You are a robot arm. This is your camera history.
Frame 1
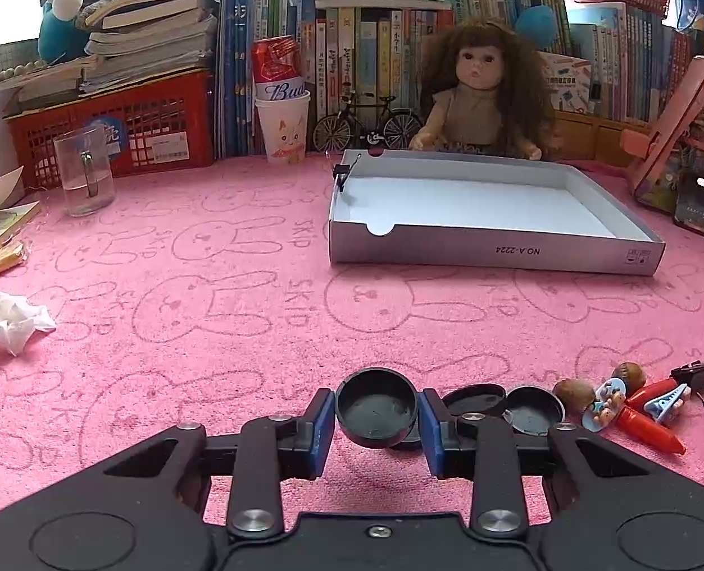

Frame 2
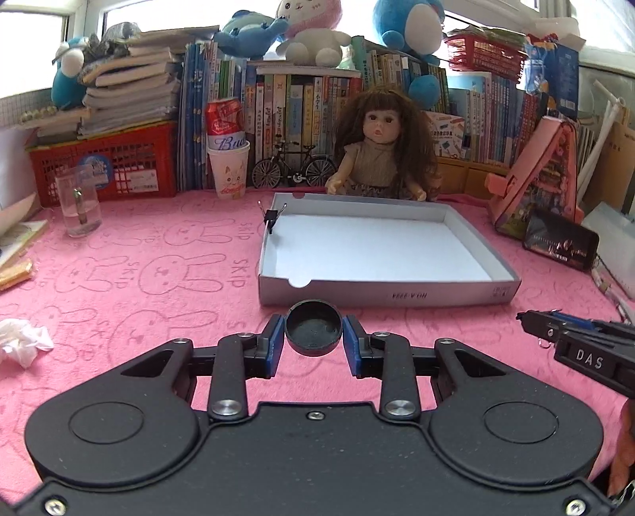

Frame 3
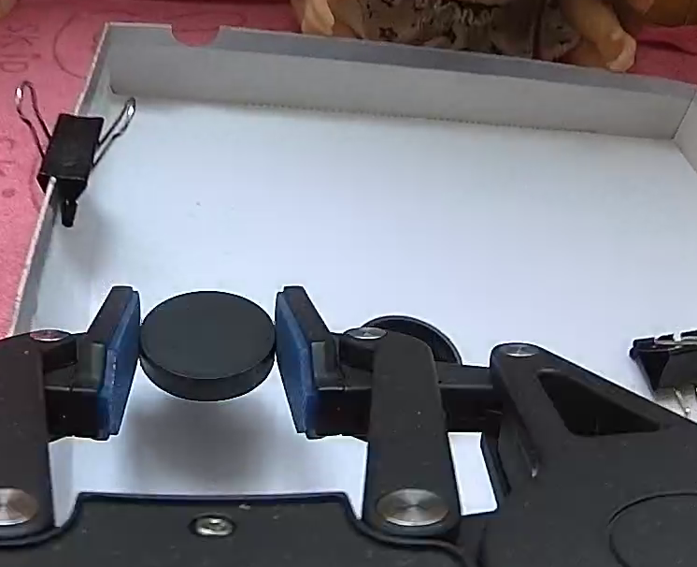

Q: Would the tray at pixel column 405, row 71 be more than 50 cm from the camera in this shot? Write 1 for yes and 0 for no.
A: 0
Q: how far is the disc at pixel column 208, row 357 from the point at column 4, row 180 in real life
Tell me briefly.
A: About 13.9 cm.
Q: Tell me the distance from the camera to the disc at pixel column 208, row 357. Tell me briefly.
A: About 14.6 cm from the camera.
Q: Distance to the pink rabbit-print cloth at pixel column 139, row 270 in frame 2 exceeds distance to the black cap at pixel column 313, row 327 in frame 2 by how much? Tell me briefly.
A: Around 15.3 cm deeper.
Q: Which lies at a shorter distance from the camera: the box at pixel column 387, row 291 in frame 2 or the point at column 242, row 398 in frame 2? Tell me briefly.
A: The point at column 242, row 398 in frame 2 sits closer.
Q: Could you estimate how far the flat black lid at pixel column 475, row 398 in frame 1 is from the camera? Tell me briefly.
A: It's roughly 20.2 cm from the lens.
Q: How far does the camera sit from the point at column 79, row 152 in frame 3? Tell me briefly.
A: 19.6 cm or so.
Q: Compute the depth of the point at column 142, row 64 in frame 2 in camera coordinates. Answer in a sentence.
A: The camera is 39.0 cm from the point at column 142, row 64 in frame 2.
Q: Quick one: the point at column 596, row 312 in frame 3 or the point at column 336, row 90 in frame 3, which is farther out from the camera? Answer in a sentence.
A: The point at column 336, row 90 in frame 3 is further away.
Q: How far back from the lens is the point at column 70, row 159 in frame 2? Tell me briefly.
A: 44.5 cm or so.
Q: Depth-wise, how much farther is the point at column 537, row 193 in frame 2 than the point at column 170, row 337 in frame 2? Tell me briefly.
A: 19.5 cm behind.
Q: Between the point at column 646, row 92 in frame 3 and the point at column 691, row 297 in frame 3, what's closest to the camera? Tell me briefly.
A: Going with the point at column 691, row 297 in frame 3.
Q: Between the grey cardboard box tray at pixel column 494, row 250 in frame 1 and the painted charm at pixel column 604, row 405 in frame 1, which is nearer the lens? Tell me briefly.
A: Should be the painted charm.
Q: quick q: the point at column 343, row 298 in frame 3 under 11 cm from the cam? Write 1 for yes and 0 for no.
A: 0
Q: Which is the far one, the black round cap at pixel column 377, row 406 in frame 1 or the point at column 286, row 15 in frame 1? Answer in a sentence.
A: That would be the point at column 286, row 15 in frame 1.
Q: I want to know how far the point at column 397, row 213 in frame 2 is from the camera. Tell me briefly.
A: 48.3 cm from the camera.
